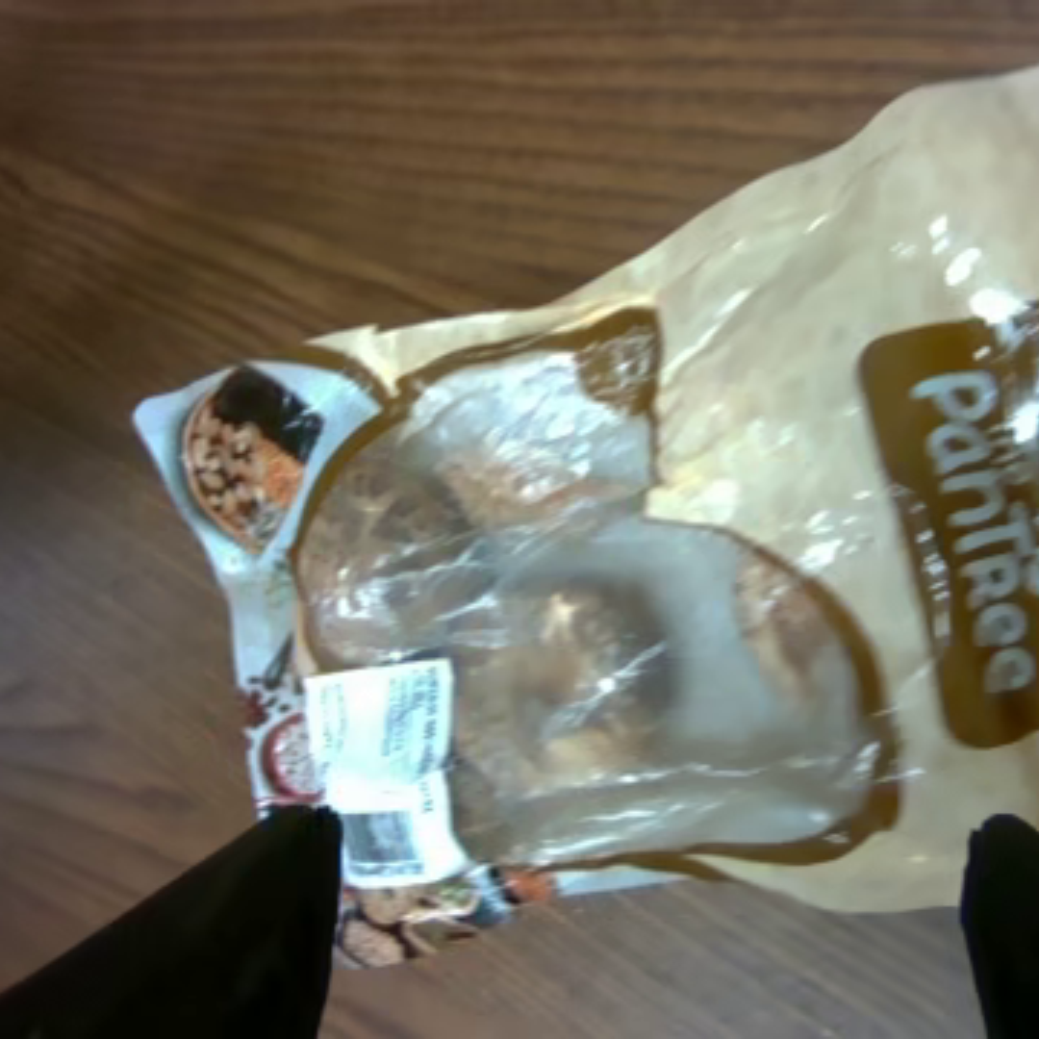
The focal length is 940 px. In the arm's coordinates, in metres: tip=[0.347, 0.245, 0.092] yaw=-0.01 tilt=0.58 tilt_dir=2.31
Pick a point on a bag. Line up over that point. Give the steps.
Bag: pixel (901, 494)
Spot straight below the gripper: (827, 718)
Offset right in the picture ≈ 0.013 m
Offset up in the picture ≈ 0.037 m
Picture right, in the arm's axes = (cos(yaw), sin(yaw)) = (cos(-0.01), sin(-0.01)) = (1.000, -0.010)
Picture up, in the arm's axes = (-sin(yaw), cos(yaw)) = (0.010, 1.000)
Move = offset right * picture right + offset up * picture up = 0.013 * (1.000, -0.010) + 0.037 * (0.010, 1.000) = (0.013, 0.037) m
New position = tip + move = (0.347, 0.245) + (0.013, 0.037) = (0.360, 0.282) m
Length of the move = sqrt(0.013^2 + 0.037^2) = 0.039 m
Lined up before moving (within 0.02 m)? 0.039 >= 0.02, so no
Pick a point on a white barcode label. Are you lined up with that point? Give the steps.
White barcode label: pixel (391, 757)
Spot straight below the gripper: (827, 718)
Offset right in the picture ≈ -0.096 m
Offset up in the picture ≈ -0.019 m
Picture right, in the arm's axes = (cos(yaw), sin(yaw)) = (cos(-0.01), sin(-0.01)) = (1.000, -0.010)
Picture up, in the arm's axes = (-sin(yaw), cos(yaw)) = (0.010, 1.000)
Move = offset right * picture right + offset up * picture up = -0.096 * (1.000, -0.010) + (-0.019) * (0.010, 1.000) = (-0.096, -0.018) m
New position = tip + move = (0.347, 0.245) + (-0.096, -0.018) = (0.251, 0.227) m
Length of the move = sqrt((-0.096)^2 + (-0.018)^2) = 0.098 m
Lined up (within 0.02 m)? 0.098 >= 0.02, so no
